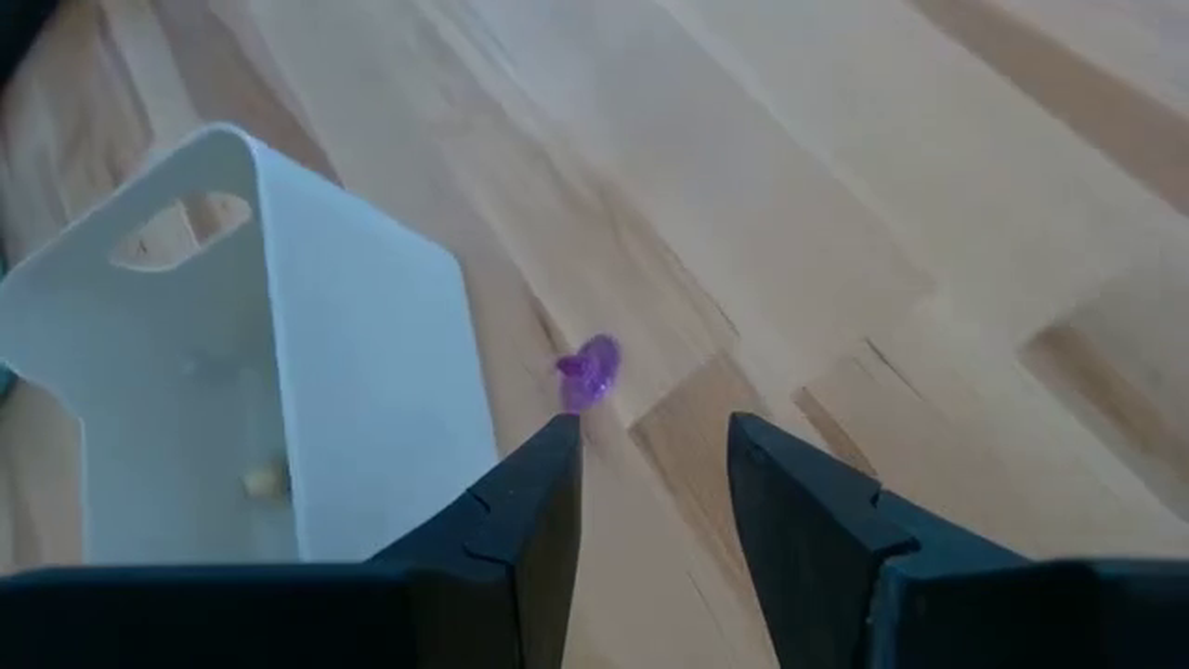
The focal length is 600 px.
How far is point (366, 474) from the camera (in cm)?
13.8
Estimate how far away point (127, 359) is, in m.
0.22
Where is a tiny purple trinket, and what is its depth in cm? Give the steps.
Pixel: (587, 368)
Edge pixels: (561, 391), (620, 353)
Span in the image = √((620 − 561)² + (391 − 353)²) = 70 px
True span ≈ 2.3 cm
Depth = focal length × true span ÷ span in the image = 600 × 2.3 ÷ 70 = 19.7 cm
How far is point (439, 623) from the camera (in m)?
0.04
